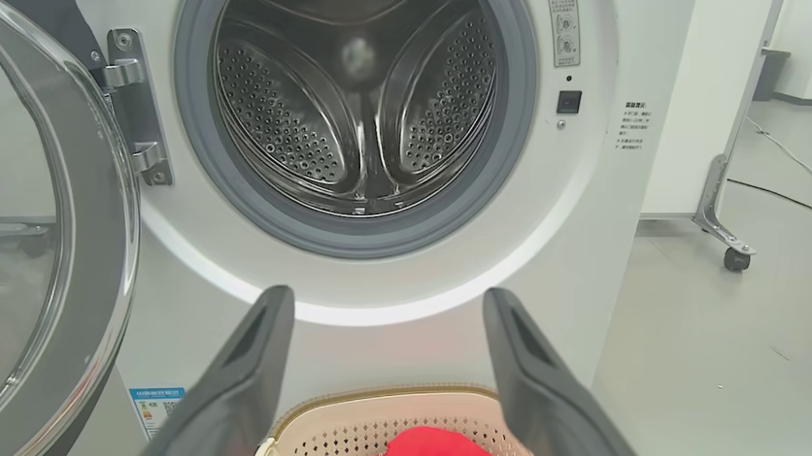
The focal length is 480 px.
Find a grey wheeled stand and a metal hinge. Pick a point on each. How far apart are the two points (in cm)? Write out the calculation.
Grey wheeled stand: pixel (739, 252), depth ≈ 101.1 cm
Metal hinge: pixel (126, 78), depth ≈ 38.1 cm
Offset across the image ≈ 96.9 cm
Depth offset = 101.1 − 38.1 = 63.0 cm
Total distance = √(offset across the image² + depth offset²) = √(96.9² + 63.0²) = 115.6 cm
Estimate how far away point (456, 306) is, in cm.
52.6
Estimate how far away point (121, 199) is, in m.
0.293
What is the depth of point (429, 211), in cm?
47.9
